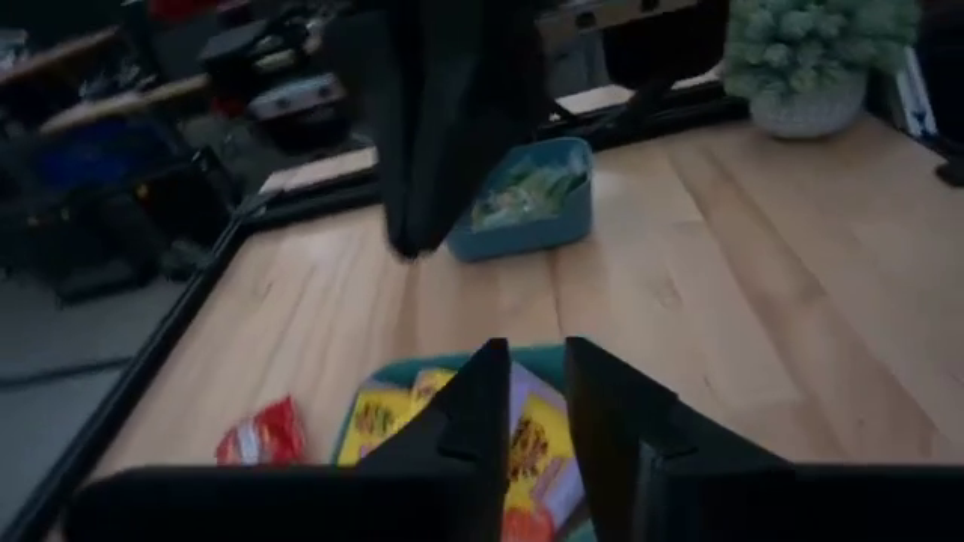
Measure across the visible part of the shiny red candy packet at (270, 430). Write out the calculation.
True span ≈ 5.3 cm
Opposite edges: (228, 430), (302, 430)
Apparent span = 302 − 228 = 74 px
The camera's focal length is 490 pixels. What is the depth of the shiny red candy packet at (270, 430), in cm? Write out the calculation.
Depth = focal length × true span ÷ apparent span = 490 × 5.3 ÷ 74 = 35.1 cm
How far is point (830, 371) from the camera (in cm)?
28.7
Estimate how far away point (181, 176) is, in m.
2.103
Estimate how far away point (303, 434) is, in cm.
35.9
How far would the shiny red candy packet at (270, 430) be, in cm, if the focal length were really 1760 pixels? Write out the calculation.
Depth = focal length × true span ÷ apparent span = 1760 × 5.3 ÷ 74 = 126.1 cm
